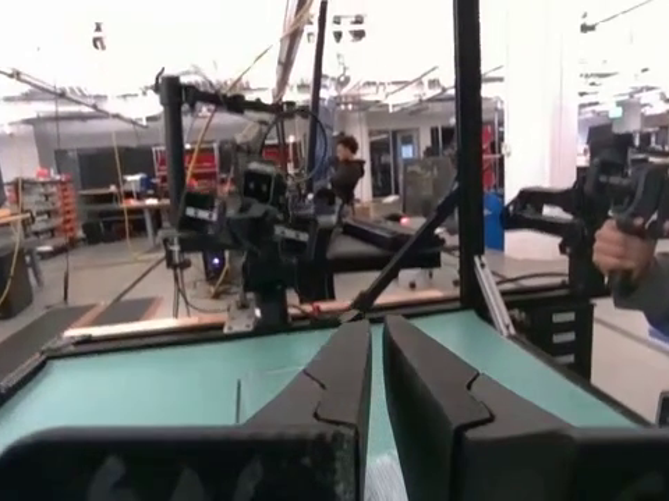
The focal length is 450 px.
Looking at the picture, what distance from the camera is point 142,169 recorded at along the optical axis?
420.7 centimetres

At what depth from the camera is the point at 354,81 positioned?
3717 mm

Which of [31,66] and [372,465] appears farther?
[31,66]

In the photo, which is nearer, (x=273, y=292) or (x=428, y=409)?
(x=428, y=409)

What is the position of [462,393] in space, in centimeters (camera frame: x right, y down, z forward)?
(1.9, 2.1, 6.7)

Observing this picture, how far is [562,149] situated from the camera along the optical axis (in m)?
3.170

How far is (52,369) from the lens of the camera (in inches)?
24.15

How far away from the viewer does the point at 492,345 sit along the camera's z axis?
58.4 cm

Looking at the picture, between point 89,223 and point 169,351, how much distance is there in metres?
4.194

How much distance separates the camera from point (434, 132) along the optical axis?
3885 mm

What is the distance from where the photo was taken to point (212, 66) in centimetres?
371.7

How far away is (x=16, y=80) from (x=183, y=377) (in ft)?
14.422

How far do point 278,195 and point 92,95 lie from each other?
161.27 inches

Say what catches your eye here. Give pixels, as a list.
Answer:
- dark handle (646, 188)

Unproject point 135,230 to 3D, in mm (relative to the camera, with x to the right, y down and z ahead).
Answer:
(-1894, -192, 4299)

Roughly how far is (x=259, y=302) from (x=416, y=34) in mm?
3449

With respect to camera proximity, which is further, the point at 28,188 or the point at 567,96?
the point at 28,188

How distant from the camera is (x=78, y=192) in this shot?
13.734ft
